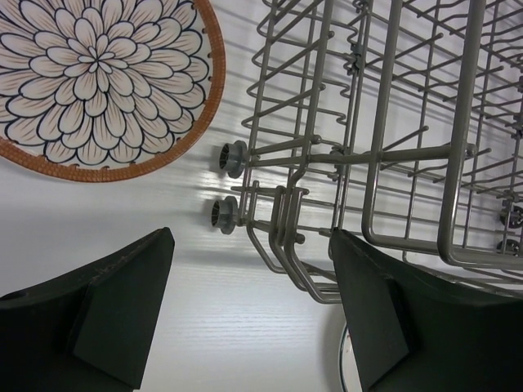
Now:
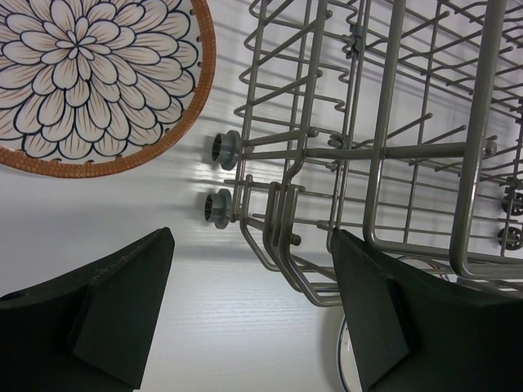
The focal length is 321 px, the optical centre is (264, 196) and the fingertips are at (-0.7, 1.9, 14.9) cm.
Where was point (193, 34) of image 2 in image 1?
[204, 51]
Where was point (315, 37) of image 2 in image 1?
[319, 55]
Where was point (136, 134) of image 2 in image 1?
[149, 142]
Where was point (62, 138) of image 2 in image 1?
[80, 145]
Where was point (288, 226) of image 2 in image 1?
[292, 227]
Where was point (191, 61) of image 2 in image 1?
[202, 76]
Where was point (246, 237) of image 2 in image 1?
[252, 239]
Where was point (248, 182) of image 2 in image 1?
[255, 188]
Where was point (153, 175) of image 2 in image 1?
[162, 182]
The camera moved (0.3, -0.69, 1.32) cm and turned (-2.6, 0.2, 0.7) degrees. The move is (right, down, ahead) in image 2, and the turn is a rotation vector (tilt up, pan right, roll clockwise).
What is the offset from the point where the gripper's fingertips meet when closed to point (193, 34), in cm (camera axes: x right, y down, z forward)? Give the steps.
Match in image 1: (204, 51)
Lens distortion: small
With the camera's turn undone = (204, 51) rotated by (2.6, -0.2, -0.7) degrees = (200, 34)
Disparity in x = 200 - 193 = 7 px, too small to triangulate
Estimated depth ≈ 26.4 cm
Right of the camera = (x - centre x) * depth / focal length = (193 - 264) * 26.4 / 321 = -5.8 cm
Down from the camera = (y - centre y) * depth / focal length = (34 - 196) * 26.4 / 321 = -13.3 cm
Offset = (right, down, depth) - fingertips = (-5.8, -13.3, 26.4) - (-0.7, 1.9, 14.9) = (-5.1, -15.2, 11.5) cm
Between the fingers? no
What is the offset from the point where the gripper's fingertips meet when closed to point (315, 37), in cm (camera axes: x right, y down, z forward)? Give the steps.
Match in image 1: (319, 55)
Lens distortion: small
With the camera's turn undone = (319, 55) rotated by (2.6, -0.2, -0.7) degrees = (317, 37)
Disparity in x = 317 - 315 = 2 px, too small to triangulate
Estimated depth ≈ 15.7 cm
Right of the camera = (x - centre x) * depth / focal length = (315 - 264) * 15.7 / 321 = 2.5 cm
Down from the camera = (y - centre y) * depth / focal length = (37 - 196) * 15.7 / 321 = -7.8 cm
Offset = (right, down, depth) - fingertips = (2.5, -7.8, 15.7) - (-0.7, 1.9, 14.9) = (3.2, -9.7, 0.8) cm
Between the fingers? no
